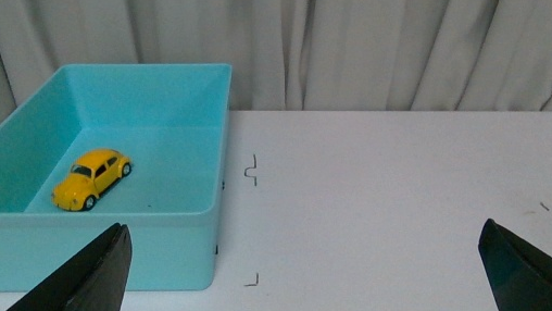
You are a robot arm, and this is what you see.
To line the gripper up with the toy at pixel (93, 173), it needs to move 193 millimeters left.
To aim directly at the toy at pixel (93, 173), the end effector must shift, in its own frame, down.
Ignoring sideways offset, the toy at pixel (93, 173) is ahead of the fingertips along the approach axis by 320 millimeters.
